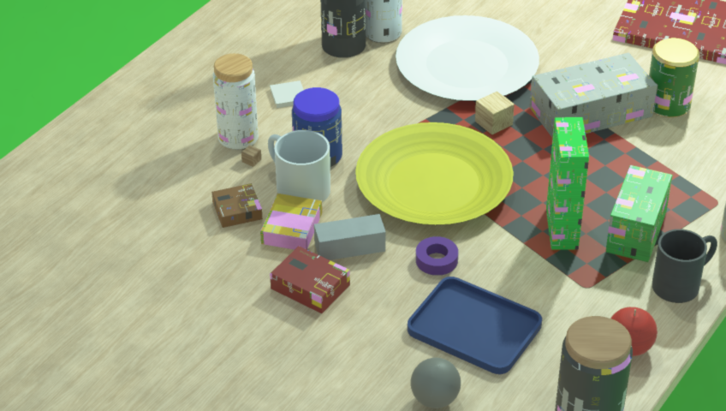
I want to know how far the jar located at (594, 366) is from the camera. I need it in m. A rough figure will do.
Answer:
Along the camera's viewing axis, the jar located at (594, 366) is 2.0 metres out.
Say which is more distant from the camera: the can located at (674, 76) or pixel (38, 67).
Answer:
Of the can located at (674, 76) and pixel (38, 67), the camera is farther from pixel (38, 67).
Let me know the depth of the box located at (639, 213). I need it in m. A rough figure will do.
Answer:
The box located at (639, 213) lies at roughly 2.3 metres from the camera.
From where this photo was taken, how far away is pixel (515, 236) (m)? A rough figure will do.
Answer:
The camera sees pixel (515, 236) at a depth of 2.3 metres.
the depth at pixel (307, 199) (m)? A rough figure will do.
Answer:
In camera coordinates, pixel (307, 199) has a depth of 2.4 metres.
